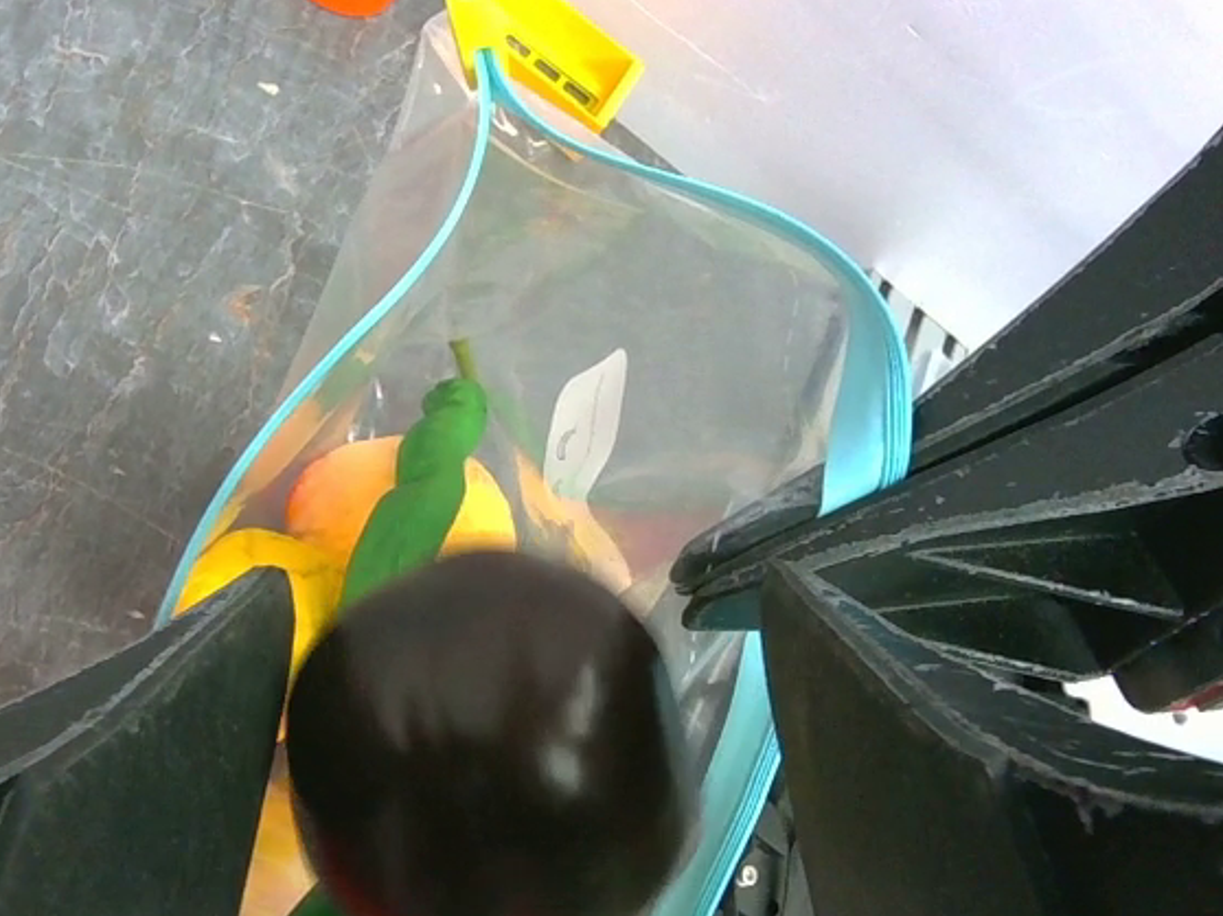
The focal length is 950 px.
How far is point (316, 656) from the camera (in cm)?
13.8
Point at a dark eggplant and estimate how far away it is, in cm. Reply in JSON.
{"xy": [481, 754], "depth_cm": 12.3}
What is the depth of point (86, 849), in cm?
7.9
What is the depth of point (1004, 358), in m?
0.141
